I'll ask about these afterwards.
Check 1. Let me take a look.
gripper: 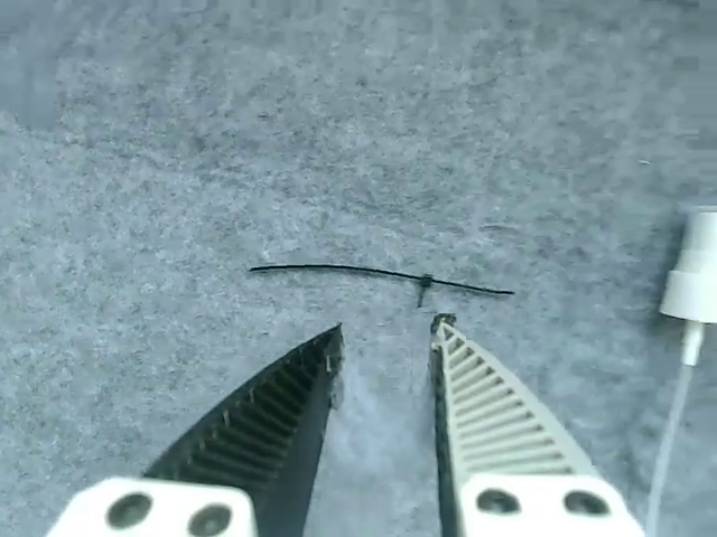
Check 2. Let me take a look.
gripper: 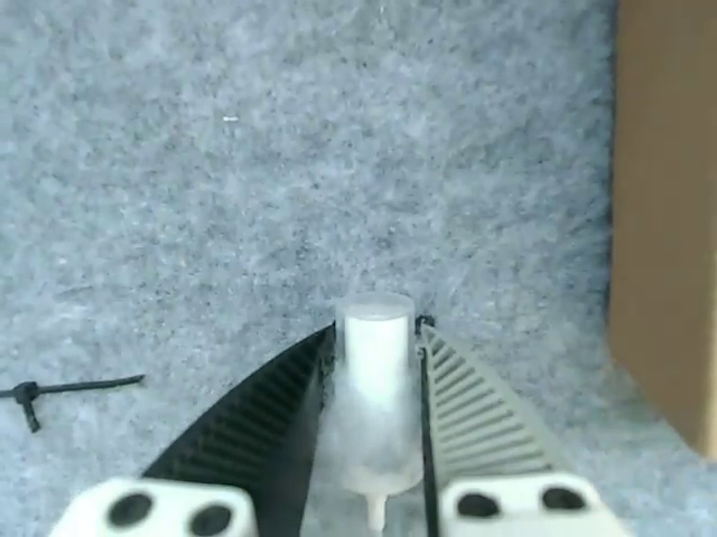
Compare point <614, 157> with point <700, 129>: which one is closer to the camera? point <700, 129>
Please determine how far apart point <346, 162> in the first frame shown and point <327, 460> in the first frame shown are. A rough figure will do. ~13 cm
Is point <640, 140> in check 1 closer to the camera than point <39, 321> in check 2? no
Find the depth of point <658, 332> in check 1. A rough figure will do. ~20 cm
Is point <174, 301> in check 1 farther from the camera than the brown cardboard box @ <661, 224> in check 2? yes
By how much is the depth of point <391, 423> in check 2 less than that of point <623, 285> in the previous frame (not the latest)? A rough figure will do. 8 cm
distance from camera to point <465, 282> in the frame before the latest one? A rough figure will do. ~21 cm
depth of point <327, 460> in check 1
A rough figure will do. ~23 cm
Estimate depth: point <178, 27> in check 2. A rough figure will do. ~10 cm
